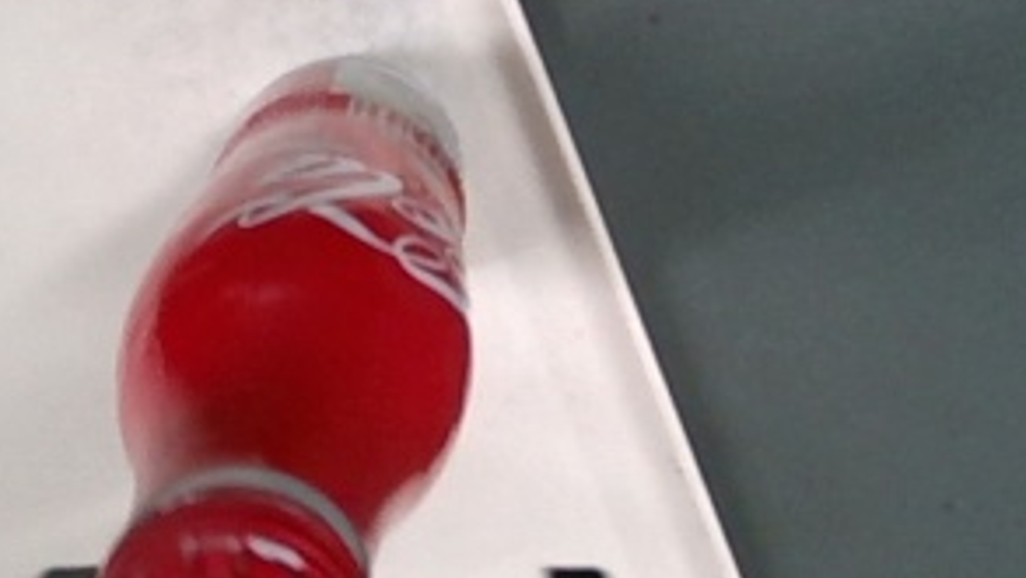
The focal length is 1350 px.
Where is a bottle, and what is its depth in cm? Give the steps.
Location: (292, 362)
Endpoints: (120, 379), (419, 489)
Size in pixels = sqrt((419 - 120)^2 + (489 - 379)^2) = 319 px
Physical size ≈ 4.3 cm
Distance from the camera = focal length * physical size / size in pixels = 1350 * 4.3 / 319 = 18.2 cm
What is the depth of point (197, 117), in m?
0.295
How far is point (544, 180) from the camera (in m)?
0.297
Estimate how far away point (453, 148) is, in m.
0.287
